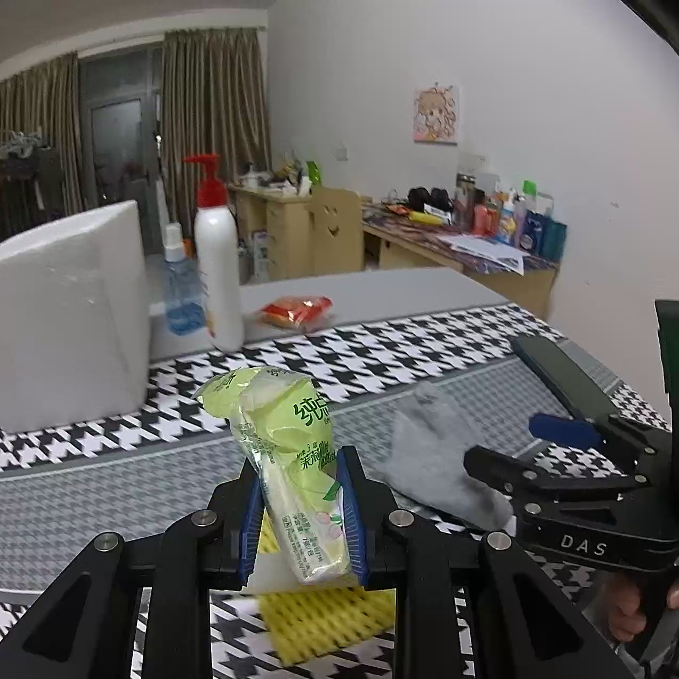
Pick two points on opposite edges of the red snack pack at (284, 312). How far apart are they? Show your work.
True size ≈ 7.5 cm
Edge pixels: (260, 312), (324, 312)
Size in pixels = 324 - 260 = 64 px
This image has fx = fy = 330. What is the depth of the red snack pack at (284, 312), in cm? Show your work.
Distance from the camera = focal length × true size / size in pixels = 330 × 7.5 / 64 = 38.7 cm
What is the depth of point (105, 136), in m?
2.41
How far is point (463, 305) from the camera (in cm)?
44.5
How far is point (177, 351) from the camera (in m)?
0.34
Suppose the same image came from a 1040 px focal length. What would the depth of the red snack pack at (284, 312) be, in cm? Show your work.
Distance from the camera = focal length × true size / size in pixels = 1040 × 7.5 / 64 = 121.9 cm
